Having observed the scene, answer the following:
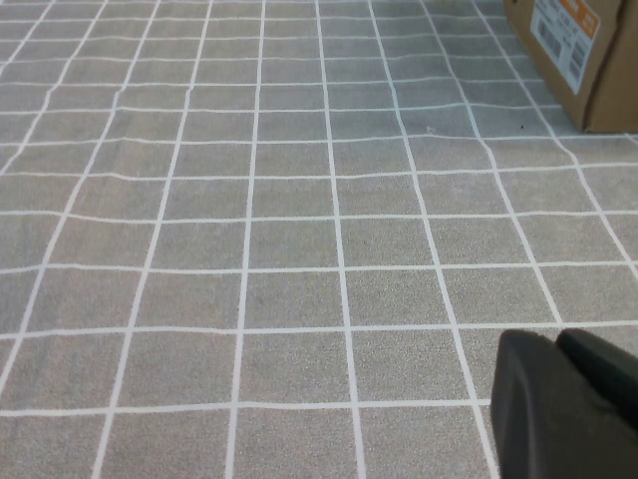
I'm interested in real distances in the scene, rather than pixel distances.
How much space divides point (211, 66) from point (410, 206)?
218 millimetres

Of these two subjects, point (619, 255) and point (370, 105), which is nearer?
point (619, 255)

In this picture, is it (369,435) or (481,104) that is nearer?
(369,435)

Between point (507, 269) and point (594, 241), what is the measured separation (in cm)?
5.3

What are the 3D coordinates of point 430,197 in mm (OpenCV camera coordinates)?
(66, -32, 347)

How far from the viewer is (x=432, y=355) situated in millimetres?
265

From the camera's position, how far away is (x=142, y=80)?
1.485 ft

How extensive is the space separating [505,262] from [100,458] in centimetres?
20.7

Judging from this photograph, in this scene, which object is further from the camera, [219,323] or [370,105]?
[370,105]

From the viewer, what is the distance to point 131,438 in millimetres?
238

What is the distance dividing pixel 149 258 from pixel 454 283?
0.155 m

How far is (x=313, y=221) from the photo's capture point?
1.092 ft

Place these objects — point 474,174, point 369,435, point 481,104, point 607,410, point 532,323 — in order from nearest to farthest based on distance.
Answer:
point 607,410
point 369,435
point 532,323
point 474,174
point 481,104

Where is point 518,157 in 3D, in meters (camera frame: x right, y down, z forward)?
(0.125, -0.059, 0.375)

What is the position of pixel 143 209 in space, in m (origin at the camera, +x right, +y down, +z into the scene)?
(-0.097, -0.025, 0.342)

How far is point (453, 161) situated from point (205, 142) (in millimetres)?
157

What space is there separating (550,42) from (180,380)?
347mm

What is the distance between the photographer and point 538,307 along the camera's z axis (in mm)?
286

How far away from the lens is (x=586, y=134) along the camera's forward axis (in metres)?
0.393

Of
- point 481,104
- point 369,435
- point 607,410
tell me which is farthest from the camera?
point 481,104

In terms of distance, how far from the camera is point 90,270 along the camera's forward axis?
306 mm

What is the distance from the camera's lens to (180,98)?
1.421 feet

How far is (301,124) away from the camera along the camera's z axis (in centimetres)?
40.6
